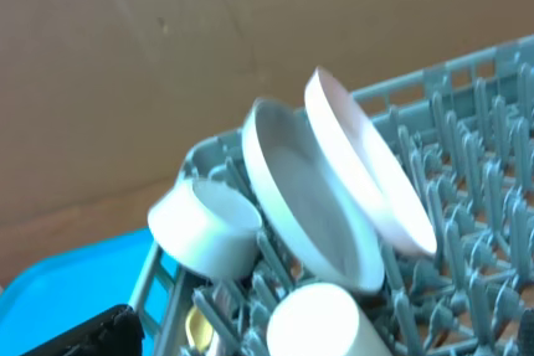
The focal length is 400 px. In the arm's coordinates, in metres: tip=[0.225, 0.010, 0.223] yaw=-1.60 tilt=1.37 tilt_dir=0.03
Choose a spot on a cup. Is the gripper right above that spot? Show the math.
Cup: at (328, 350)
Spot straight below the gripper: below the picture
Gap right in the picture ≈ -0.035 m
Gap up in the picture ≈ 0.063 m
Picture right, in the arm's axes = (cos(yaw), sin(yaw)) = (cos(-1.60), sin(-1.60)) = (-0.029, -1.000)
Picture up, in the arm's axes = (-sin(yaw), cos(yaw)) = (1.000, -0.029)
Move = gap right * picture right + gap up * picture up = -0.035 * (-0.029, -1.000) + 0.063 * (1.000, -0.029) = (0.064, 0.033) m
Goal = tip + move = (0.225, 0.010) + (0.064, 0.033) = (0.289, 0.043) m
Length of the move = sqrt(0.064^2 + 0.033^2) = 0.072 m
Lined up (within 0.02 m)? 0.072 >= 0.02, so no
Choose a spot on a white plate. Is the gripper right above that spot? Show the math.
White plate: at (312, 231)
Spot straight below the gripper: below the picture
Gap right in the picture ≈ -0.044 m
Gap up in the picture ≈ 0.148 m
Picture right, in the arm's axes = (cos(yaw), sin(yaw)) = (cos(-1.60), sin(-1.60)) = (-0.029, -1.000)
Picture up, in the arm's axes = (-sin(yaw), cos(yaw)) = (1.000, -0.029)
Move = gap right * picture right + gap up * picture up = -0.044 * (-0.029, -1.000) + 0.148 * (1.000, -0.029) = (0.149, 0.040) m
Goal = tip + move = (0.225, 0.010) + (0.149, 0.040) = (0.374, 0.050) m
Length of the move = sqrt(0.149^2 + 0.040^2) = 0.154 m
Lined up (within 0.02 m)? 0.154 >= 0.02, so no
